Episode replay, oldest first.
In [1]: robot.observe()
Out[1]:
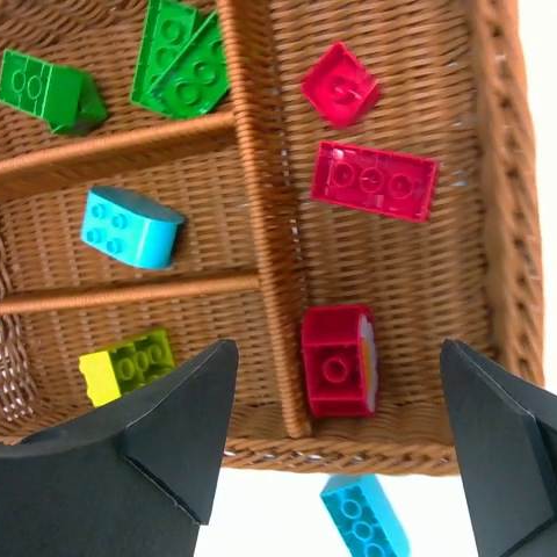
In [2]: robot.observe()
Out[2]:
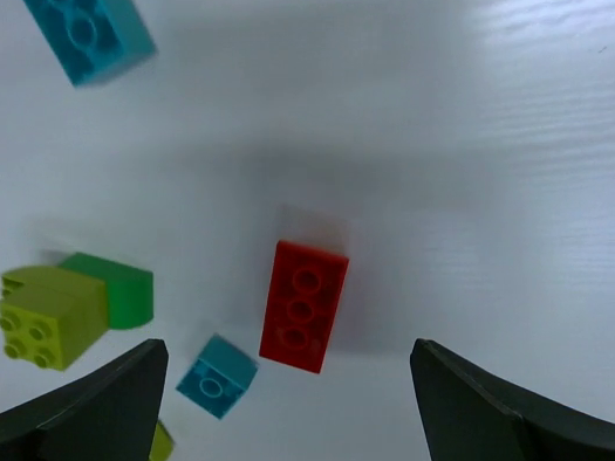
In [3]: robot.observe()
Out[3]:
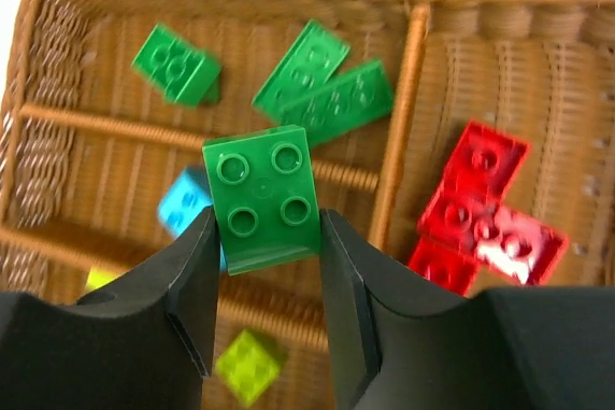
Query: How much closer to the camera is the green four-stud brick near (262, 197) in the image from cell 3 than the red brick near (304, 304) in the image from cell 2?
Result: 2.9 in
